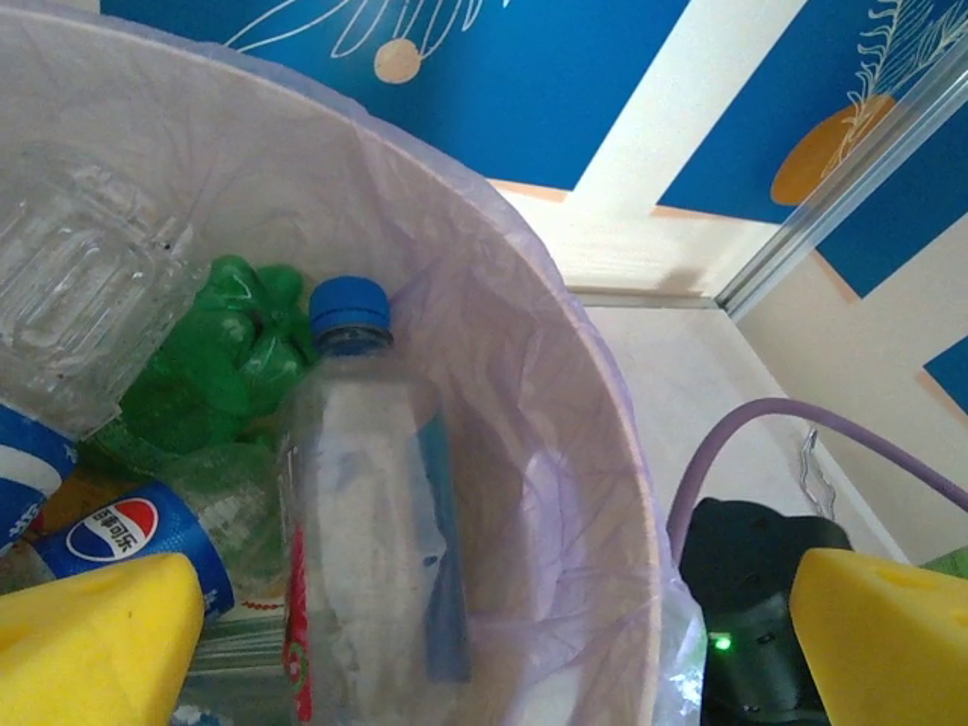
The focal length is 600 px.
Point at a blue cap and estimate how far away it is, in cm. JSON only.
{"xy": [344, 301], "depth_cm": 21.8}
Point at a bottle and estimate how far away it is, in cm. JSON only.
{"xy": [378, 619], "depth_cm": 16.6}
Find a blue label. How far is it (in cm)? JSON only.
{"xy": [148, 522], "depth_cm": 20.0}
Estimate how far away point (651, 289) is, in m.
0.835
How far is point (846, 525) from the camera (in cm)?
66.1
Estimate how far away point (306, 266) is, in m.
0.236
